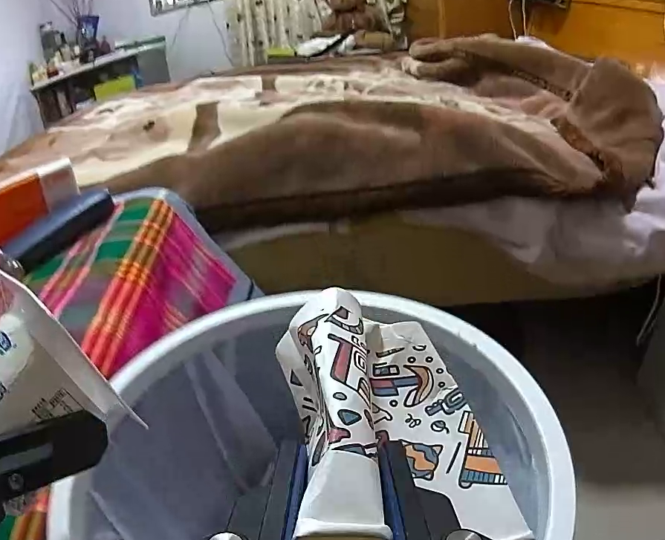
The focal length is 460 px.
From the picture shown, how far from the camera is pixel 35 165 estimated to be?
978 mm

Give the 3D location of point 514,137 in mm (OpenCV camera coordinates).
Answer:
(244, -187, 573)

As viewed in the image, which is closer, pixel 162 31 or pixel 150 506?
pixel 150 506

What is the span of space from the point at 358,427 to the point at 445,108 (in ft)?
2.03

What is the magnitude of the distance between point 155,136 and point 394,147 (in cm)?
60.3

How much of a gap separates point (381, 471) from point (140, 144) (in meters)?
1.01

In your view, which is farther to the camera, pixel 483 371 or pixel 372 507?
pixel 483 371

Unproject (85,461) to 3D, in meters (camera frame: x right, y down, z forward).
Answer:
(-0.073, 0.053, 0.111)

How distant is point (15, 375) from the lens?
10.3 centimetres

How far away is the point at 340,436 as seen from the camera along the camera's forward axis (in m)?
0.10

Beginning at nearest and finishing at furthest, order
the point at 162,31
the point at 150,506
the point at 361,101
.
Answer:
the point at 150,506 < the point at 361,101 < the point at 162,31

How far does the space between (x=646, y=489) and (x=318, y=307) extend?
785 mm

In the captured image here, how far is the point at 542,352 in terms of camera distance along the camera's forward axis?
2.896 feet

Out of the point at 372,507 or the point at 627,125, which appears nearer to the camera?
the point at 372,507

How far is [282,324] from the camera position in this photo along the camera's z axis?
0.27 metres

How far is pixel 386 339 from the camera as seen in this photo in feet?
0.51

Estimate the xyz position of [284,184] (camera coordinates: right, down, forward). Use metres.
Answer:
(-0.066, -0.120, 0.628)

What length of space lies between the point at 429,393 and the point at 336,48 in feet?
7.88

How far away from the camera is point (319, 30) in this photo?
7.789 ft

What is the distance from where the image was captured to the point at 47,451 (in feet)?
0.32

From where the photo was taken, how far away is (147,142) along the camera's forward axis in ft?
3.08

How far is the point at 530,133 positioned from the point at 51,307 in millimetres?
606

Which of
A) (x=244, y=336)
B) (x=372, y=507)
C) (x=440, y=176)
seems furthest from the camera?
(x=440, y=176)
